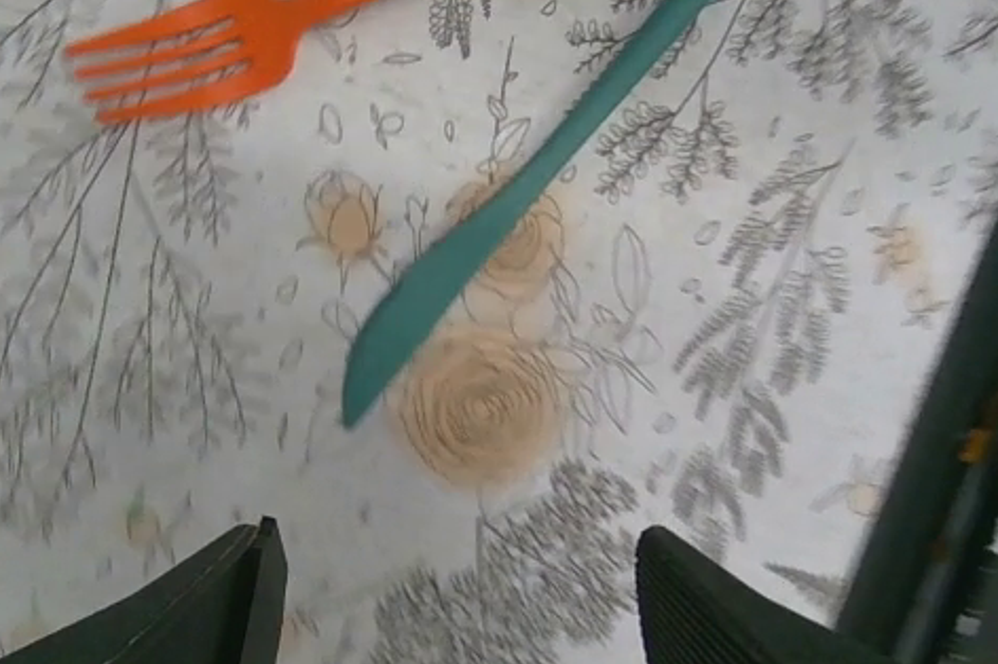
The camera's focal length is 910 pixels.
L/R offset from the gripper to the orange utensil near 210,51: 0.06 metres left
end effector tip to the teal utensil near 404,318 distance: 0.08 metres
fingers to the orange utensil near 210,51 forward along the tool axis: 0.11 metres
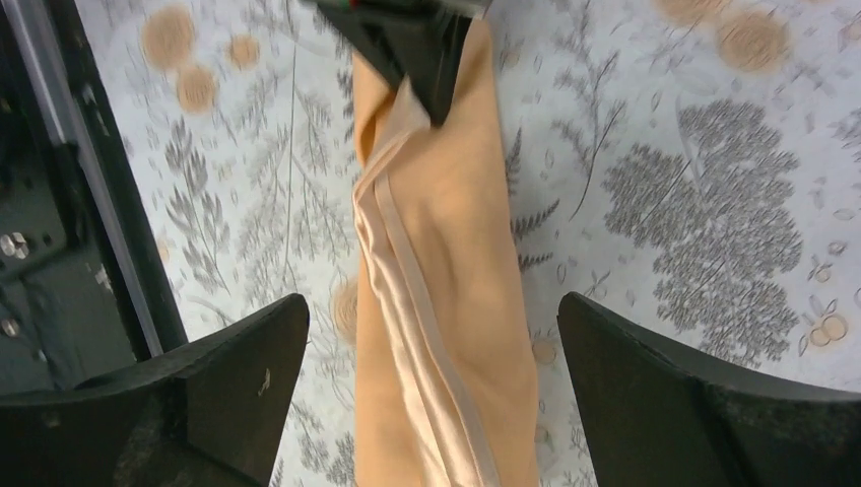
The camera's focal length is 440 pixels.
end effector tip to the cloth near 447,375 distance: 0.05 metres
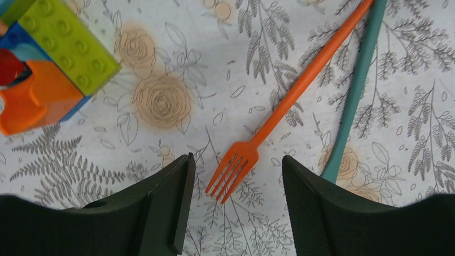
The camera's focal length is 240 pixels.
end effector tip to the orange utensil near 241,156 distance: 0.04 metres
